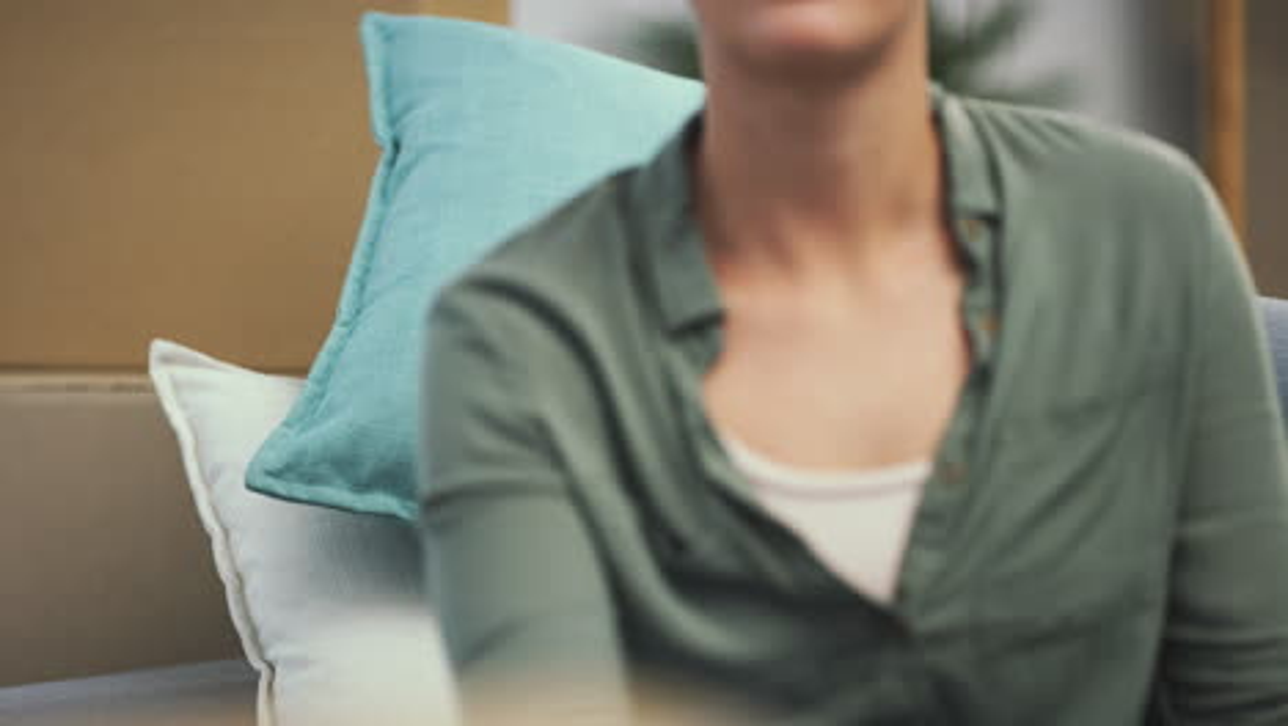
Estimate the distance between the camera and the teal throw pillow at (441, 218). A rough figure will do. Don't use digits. one hundred fifty-two centimetres
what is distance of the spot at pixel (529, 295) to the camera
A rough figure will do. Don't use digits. ninety-five centimetres
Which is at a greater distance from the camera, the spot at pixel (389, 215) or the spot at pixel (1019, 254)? the spot at pixel (389, 215)
